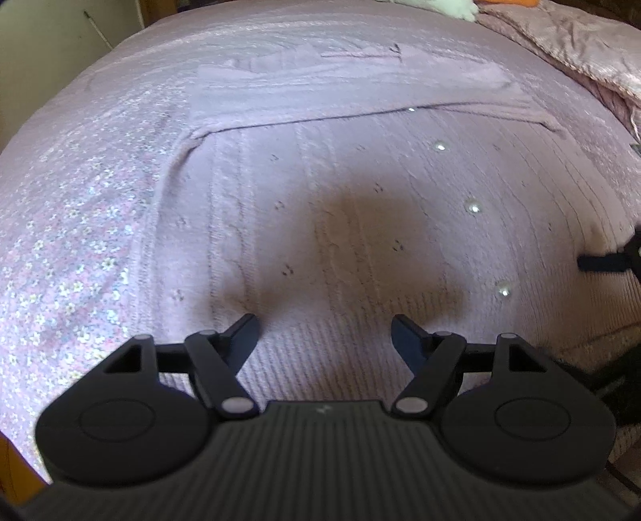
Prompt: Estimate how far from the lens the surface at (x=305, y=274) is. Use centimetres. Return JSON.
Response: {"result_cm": 17.1}

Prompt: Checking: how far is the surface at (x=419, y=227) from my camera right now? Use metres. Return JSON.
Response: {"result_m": 0.189}

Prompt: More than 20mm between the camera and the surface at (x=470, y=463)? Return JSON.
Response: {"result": true}

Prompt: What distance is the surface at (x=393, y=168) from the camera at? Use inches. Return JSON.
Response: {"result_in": 8.7}

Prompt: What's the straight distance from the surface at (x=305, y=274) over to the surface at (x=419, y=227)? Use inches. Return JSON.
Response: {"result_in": 3.2}

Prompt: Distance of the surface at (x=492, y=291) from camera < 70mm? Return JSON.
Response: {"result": false}

